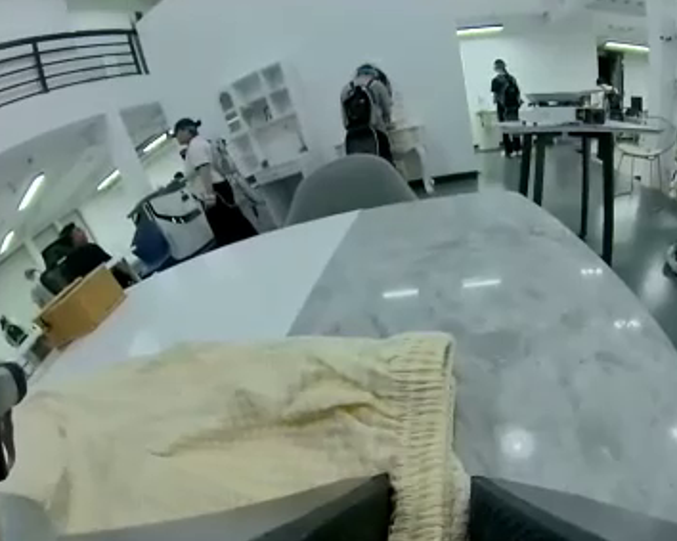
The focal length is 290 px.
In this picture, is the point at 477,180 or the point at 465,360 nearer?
the point at 465,360

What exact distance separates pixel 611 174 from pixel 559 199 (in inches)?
55.81

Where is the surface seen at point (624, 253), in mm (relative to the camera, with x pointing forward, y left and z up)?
(1216, -1674, 212)

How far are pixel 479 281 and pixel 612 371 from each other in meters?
0.120

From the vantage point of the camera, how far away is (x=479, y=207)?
336 mm

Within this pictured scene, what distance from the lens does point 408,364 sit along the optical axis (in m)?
0.150

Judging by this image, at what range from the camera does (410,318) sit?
0.196 m

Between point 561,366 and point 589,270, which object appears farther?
point 589,270

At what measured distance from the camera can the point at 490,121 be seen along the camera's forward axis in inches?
182.34

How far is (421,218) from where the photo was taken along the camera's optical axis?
358 mm

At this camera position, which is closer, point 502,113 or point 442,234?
point 442,234

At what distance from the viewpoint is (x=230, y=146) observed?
3.975 metres

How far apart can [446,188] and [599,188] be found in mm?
1680

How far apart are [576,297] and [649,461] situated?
0.119 metres

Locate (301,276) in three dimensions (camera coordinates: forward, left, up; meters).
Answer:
(0.330, 0.041, -0.006)

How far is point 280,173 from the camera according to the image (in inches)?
143.28

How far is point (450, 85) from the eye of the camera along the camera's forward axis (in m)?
3.012
